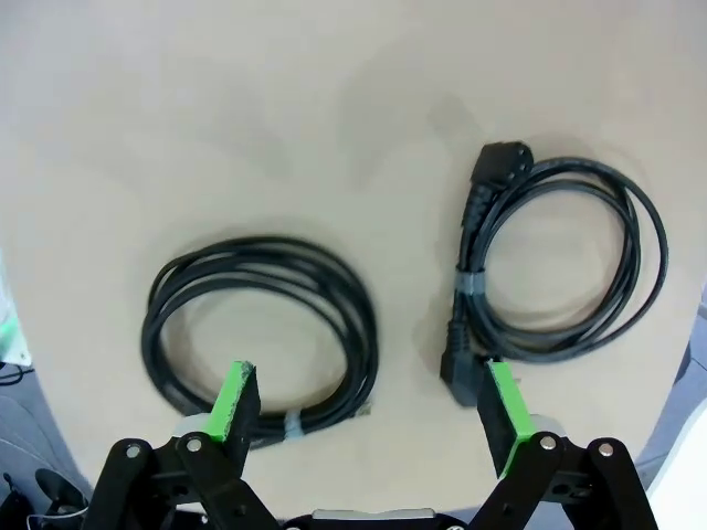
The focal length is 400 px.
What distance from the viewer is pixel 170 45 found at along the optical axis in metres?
0.19

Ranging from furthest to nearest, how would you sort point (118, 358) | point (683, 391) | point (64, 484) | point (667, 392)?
point (64, 484) → point (683, 391) → point (667, 392) → point (118, 358)

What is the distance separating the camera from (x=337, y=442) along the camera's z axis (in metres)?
0.29

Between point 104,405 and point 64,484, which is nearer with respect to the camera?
point 104,405

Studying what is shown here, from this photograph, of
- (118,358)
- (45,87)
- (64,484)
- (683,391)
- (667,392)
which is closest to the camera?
(45,87)

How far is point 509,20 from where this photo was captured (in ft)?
0.64

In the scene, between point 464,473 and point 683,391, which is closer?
point 464,473

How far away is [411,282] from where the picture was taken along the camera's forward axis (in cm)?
24.8

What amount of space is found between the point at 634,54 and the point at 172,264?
0.34m

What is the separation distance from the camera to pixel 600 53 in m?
0.20

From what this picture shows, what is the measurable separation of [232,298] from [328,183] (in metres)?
0.10

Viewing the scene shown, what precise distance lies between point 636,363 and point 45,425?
2280 mm

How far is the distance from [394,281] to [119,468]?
0.19m

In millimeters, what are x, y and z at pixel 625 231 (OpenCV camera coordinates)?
(196, -29, 242)

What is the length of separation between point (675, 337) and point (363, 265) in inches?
11.63

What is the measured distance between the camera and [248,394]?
0.12m

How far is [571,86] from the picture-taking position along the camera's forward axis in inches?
8.25

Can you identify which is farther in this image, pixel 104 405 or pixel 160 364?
pixel 104 405

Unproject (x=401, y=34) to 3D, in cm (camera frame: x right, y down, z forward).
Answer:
(2.6, -13.5, 19.9)

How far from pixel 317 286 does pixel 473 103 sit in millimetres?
144

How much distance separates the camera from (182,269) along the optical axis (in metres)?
0.23

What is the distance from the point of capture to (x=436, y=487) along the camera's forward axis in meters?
0.31

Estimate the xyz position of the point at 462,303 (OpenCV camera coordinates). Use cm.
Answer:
(6.6, 1.9, 24.1)
